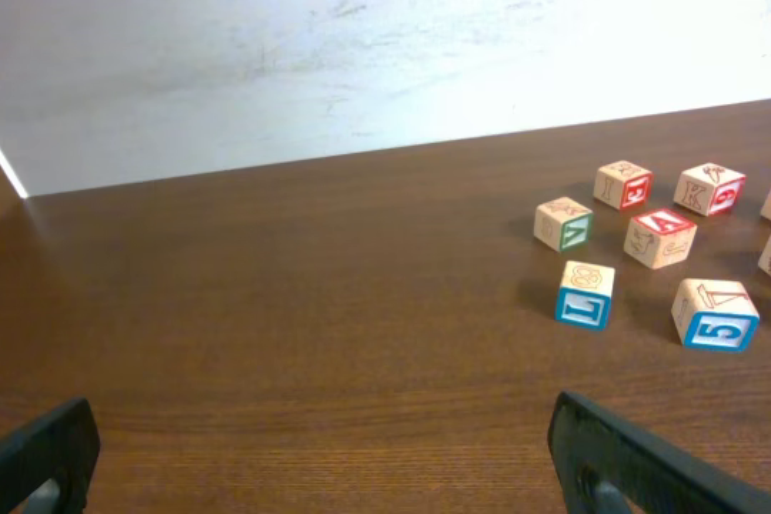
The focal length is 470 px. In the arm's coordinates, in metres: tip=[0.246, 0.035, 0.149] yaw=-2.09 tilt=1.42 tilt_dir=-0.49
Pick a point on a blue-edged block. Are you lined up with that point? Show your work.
Blue-edged block: pixel (584, 307)
Spot straight below the gripper: below the image
Gap right in the image ≈ 0.148 m
Gap up in the image ≈ 0.172 m
Image right, in the arm's axes = (cos(yaw), sin(yaw)) = (cos(-2.09), sin(-2.09)) = (-0.496, -0.868)
Image up, in the arm's axes = (-sin(yaw), cos(yaw)) = (0.868, -0.496)
Move = gap right × image right + gap up × image up = 0.148 × (-0.496, -0.868) + 0.172 × (0.868, -0.496) = (0.076, -0.214) m
Target = tip + move = (0.246, 0.035) + (0.076, -0.214) = (0.322, -0.179) m
Length of the move = √(0.076² + (-0.214)²) = 0.227 m
Lined up (within 0.02 m)? 0.227 ≥ 0.02, so no
